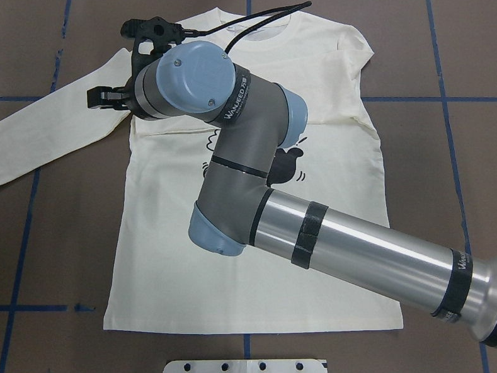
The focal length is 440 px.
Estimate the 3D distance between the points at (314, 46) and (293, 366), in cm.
61.8
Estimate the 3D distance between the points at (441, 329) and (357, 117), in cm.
40.4
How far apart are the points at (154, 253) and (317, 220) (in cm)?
39.7
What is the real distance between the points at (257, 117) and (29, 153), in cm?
55.3
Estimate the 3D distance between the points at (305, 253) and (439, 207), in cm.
42.9
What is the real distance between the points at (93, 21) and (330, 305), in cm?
76.2
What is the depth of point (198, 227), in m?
0.532
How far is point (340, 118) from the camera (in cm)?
86.8
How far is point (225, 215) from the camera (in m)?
0.522
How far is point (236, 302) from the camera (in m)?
0.760
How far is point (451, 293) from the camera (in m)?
0.462
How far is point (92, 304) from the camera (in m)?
0.758
